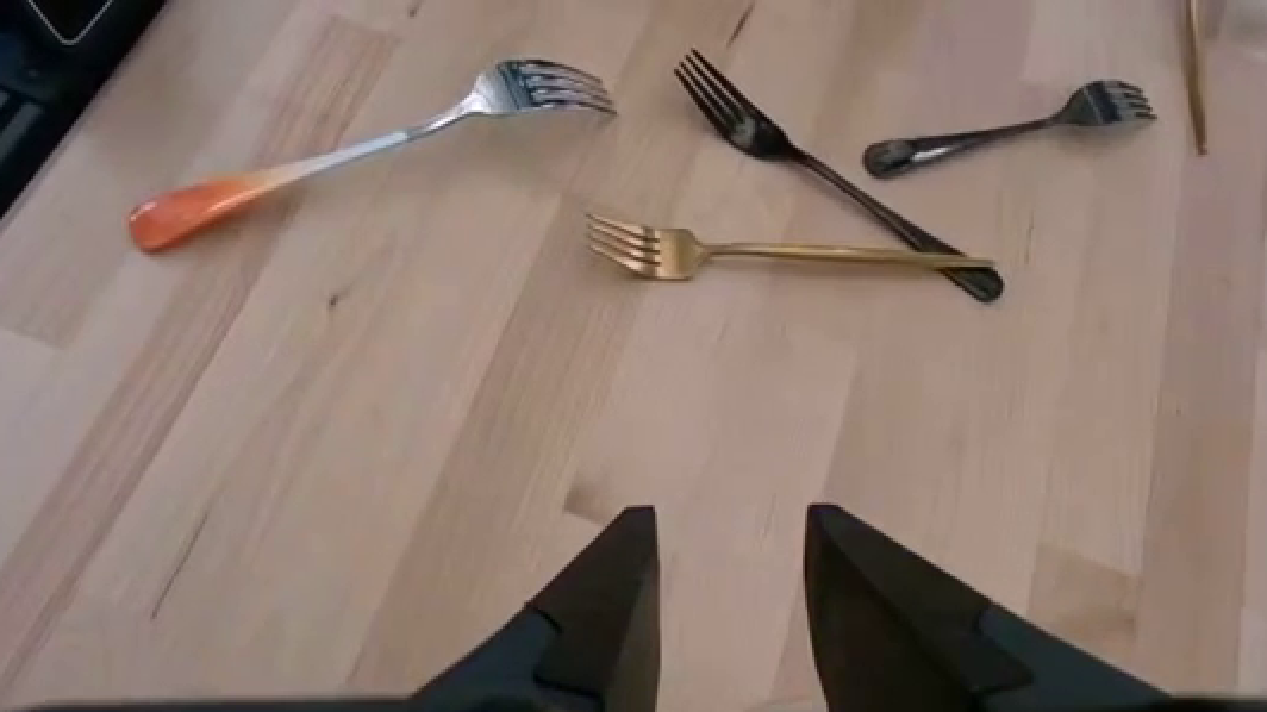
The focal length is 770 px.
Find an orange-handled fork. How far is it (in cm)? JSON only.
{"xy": [525, 84], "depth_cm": 31.5}
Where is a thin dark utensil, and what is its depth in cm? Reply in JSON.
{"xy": [1108, 105], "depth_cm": 38.4}
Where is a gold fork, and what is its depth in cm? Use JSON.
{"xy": [663, 253], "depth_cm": 32.6}
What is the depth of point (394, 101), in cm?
33.1
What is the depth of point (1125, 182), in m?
0.39
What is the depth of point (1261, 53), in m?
0.43
